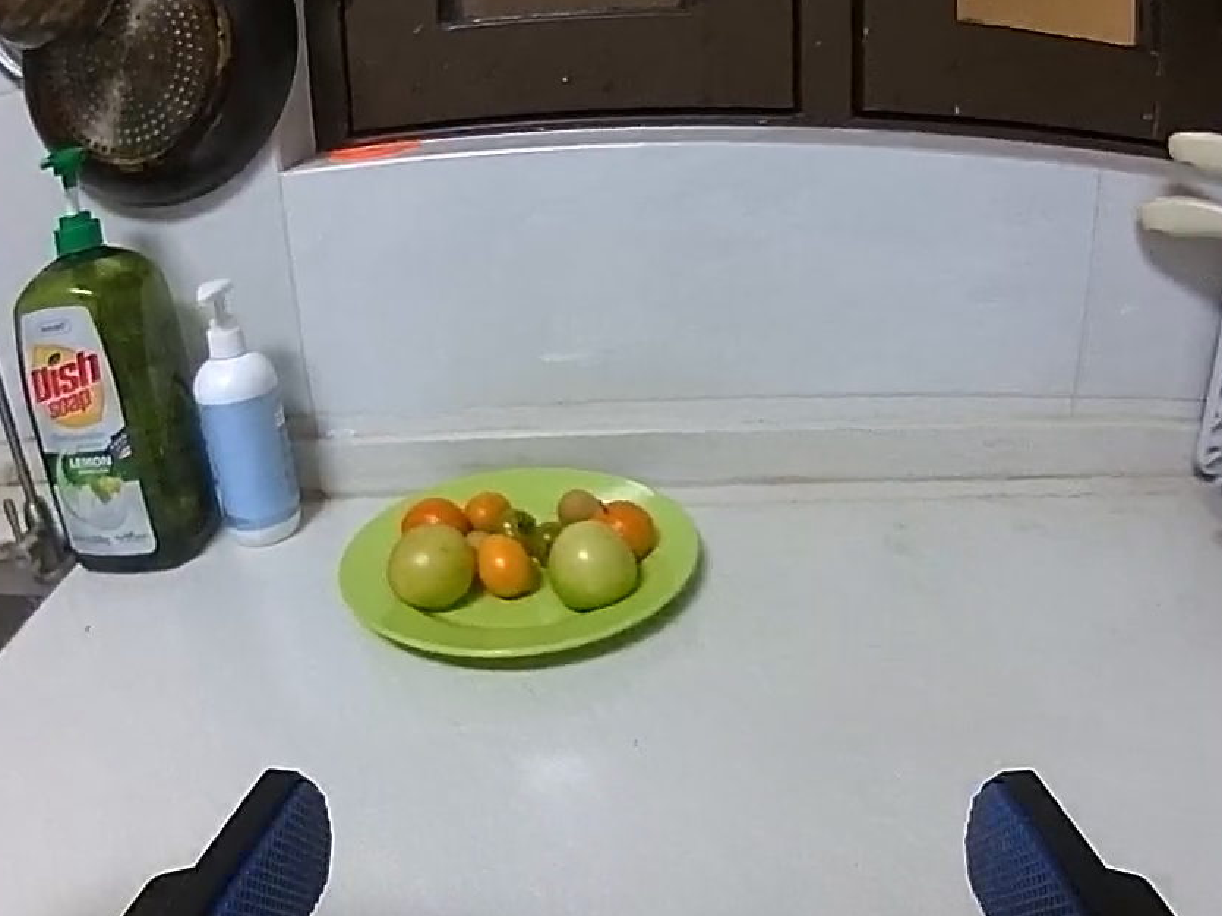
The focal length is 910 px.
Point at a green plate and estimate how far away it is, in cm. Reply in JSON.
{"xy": [485, 628], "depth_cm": 50.0}
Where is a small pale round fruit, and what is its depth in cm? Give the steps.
Position in the image: (590, 568)
Edges: (570, 523), (609, 603)
Apparent span = sqrt((609 - 570)^2 + (603 - 523)^2) = 89 px
Actual span ≈ 5.0 cm
Depth = focal length * actual span / apparent span = 910 * 5.0 / 89 = 51.1 cm
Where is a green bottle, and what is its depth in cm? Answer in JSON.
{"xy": [103, 357], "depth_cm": 49.4}
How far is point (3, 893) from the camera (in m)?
0.315
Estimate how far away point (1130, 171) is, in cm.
56.8
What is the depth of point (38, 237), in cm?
57.0
